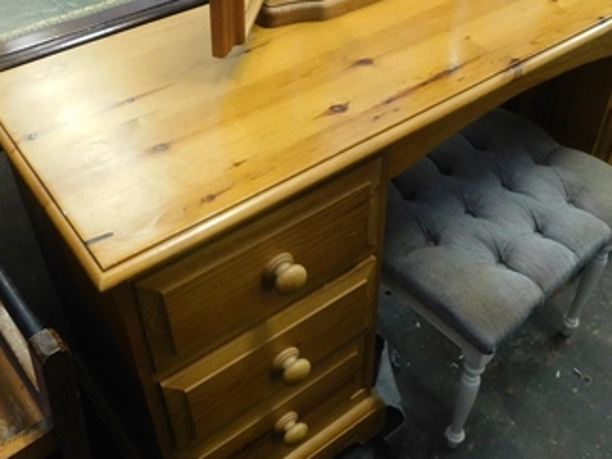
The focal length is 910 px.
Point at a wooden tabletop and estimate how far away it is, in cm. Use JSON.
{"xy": [312, 85], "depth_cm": 140.1}
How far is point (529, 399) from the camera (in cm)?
201.5
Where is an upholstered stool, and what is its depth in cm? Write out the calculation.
Location: (501, 235)
Edges: (425, 318), (577, 152)
Span in pixels = √((577 - 425)² + (318 - 152)²) = 225 px
Real span ≈ 43.1 cm
Distance from the camera = focal length × real span / span in pixels = 910 × 43.1 / 225 = 174.3 cm
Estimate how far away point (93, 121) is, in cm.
131.8
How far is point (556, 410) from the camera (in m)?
2.00
